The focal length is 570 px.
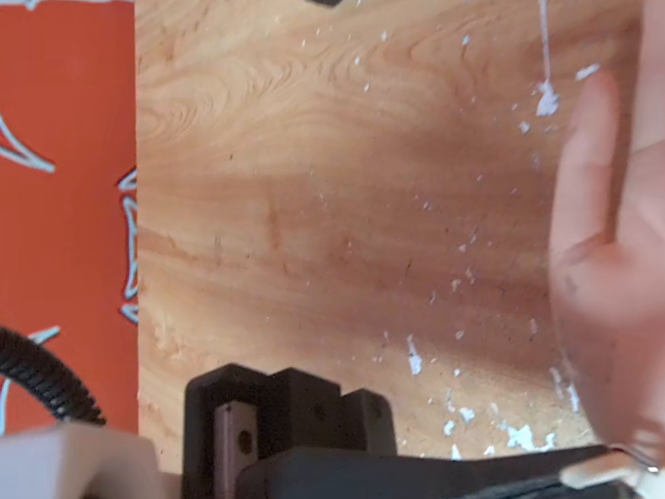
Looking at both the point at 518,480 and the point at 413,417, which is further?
the point at 413,417

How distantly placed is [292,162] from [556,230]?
25.4 cm

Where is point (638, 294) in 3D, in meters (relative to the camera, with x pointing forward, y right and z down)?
(0.146, 0.087, 0.012)

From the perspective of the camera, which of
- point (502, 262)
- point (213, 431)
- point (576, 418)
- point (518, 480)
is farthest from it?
point (502, 262)

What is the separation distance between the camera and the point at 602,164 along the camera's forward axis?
0.17 metres

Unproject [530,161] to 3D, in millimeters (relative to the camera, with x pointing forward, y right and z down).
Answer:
(226, 83, -35)

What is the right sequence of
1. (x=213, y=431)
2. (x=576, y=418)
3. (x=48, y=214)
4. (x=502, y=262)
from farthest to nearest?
(x=48, y=214)
(x=502, y=262)
(x=576, y=418)
(x=213, y=431)

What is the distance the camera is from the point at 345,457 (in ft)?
0.44

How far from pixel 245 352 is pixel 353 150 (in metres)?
0.20

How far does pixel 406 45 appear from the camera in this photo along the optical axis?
0.973 ft

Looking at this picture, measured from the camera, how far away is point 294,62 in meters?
0.40

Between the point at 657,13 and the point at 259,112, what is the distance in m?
0.33

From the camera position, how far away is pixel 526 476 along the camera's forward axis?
0.409 ft

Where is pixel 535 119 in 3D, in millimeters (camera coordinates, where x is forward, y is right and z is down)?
(223, 84, -51)

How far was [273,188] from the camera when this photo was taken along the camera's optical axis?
42.8cm

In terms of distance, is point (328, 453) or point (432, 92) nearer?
point (328, 453)

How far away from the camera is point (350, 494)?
0.13 meters

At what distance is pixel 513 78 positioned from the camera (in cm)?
23.3

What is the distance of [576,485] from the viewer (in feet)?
0.41

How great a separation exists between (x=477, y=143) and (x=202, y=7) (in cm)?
36.3

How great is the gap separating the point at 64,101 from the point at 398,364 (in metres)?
0.55

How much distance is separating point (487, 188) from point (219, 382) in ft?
0.47

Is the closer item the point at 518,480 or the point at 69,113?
the point at 518,480
